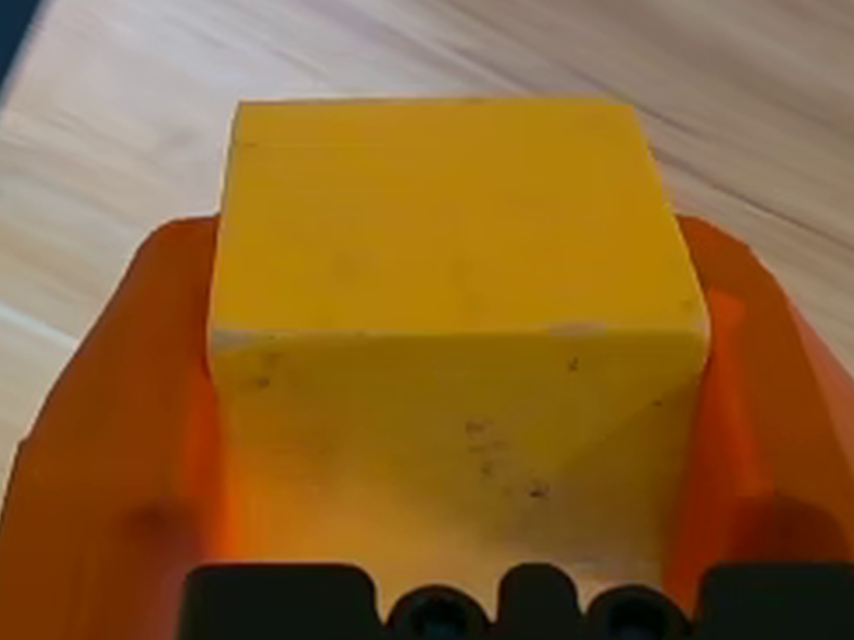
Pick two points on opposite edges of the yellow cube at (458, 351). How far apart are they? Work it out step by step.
Physical span ~ 4.1 cm
Edge pixels: (211, 351), (705, 351)
Span in the image = 705 - 211 = 494 px
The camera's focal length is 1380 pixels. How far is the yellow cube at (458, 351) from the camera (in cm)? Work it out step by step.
Depth = focal length * physical span / span in the image = 1380 * 4.1 / 494 = 11.5 cm
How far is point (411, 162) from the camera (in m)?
0.130
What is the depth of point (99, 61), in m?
0.273
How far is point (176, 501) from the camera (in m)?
0.103
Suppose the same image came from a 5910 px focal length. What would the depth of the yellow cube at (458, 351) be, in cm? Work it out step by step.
Depth = focal length * physical span / span in the image = 5910 * 4.1 / 494 = 49.1 cm
